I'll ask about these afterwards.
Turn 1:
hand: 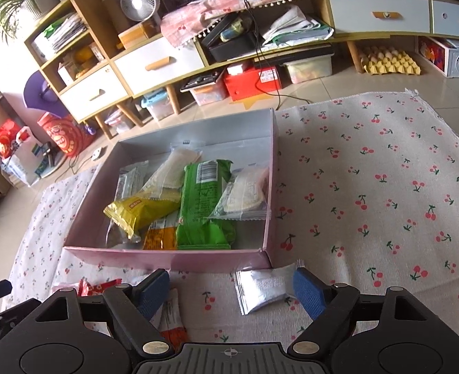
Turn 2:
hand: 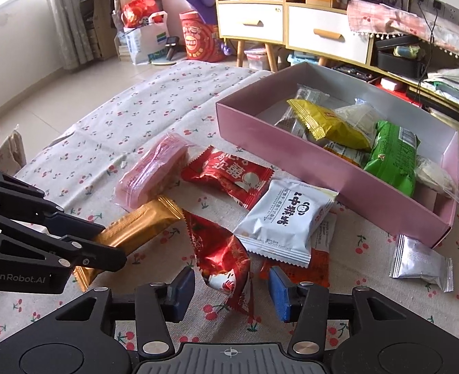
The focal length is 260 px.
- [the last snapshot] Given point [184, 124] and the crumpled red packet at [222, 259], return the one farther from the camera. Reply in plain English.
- Farther: point [184, 124]
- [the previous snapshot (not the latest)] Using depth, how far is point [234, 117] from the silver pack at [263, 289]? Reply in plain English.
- Approximately 21.9 centimeters.
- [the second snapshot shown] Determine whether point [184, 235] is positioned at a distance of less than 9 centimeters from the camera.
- nope
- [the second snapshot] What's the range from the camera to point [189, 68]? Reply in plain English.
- The camera is 48.3 centimeters from point [189, 68].
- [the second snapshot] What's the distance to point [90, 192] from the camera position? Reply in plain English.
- That's 25.2 centimeters.
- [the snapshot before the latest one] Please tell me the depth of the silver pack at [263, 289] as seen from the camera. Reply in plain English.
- Around 19.5 centimeters.
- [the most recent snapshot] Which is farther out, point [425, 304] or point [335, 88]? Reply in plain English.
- Point [335, 88] is farther.
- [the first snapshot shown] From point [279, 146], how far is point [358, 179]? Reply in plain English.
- Around 11.2 centimeters, point to point.
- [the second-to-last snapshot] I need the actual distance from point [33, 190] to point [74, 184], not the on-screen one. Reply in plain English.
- roughly 148.2 centimeters
